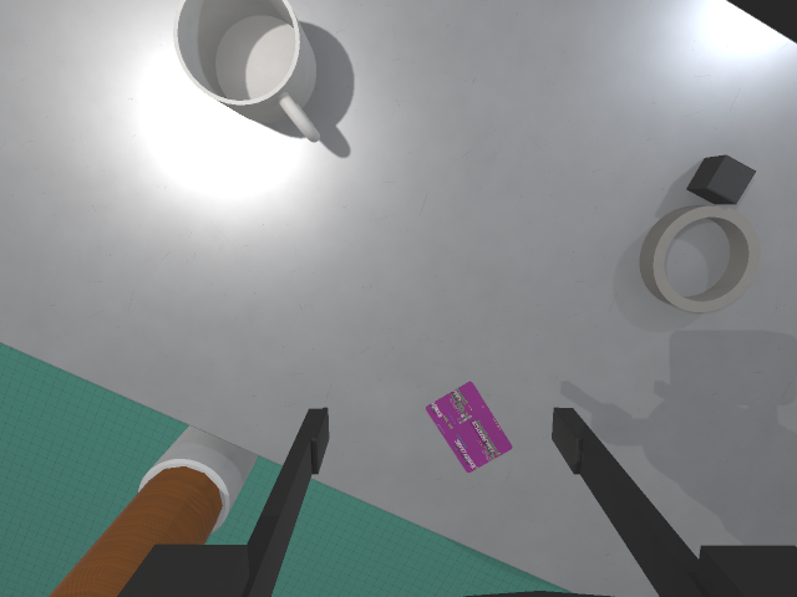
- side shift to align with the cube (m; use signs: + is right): 0.26
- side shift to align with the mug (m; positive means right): -0.14
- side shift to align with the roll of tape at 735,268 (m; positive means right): 0.30
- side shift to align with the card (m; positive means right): 0.06
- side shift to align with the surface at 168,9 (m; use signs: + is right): -0.21
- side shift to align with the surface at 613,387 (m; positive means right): 0.20
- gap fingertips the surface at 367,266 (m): 0.32
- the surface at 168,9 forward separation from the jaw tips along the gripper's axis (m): 0.32
